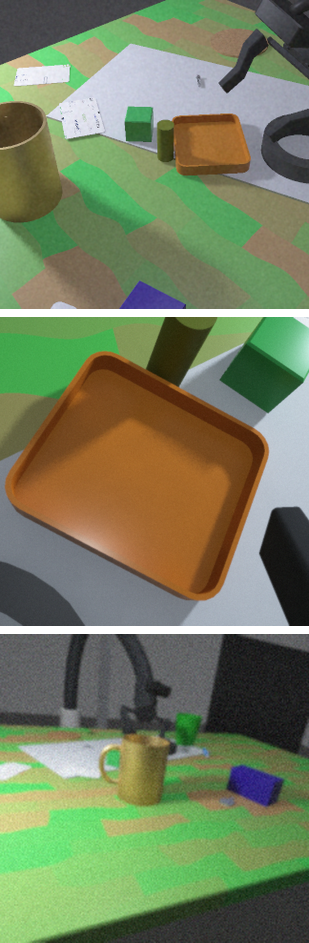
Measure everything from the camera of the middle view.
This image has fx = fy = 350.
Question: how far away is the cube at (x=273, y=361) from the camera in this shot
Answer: 173 mm

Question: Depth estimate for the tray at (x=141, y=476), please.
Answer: 169 mm

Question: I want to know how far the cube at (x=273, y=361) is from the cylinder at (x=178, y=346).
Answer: 51 mm

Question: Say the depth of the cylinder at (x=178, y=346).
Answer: 155 mm

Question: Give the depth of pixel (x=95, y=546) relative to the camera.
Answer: 141 mm

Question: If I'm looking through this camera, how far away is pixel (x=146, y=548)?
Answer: 158 mm

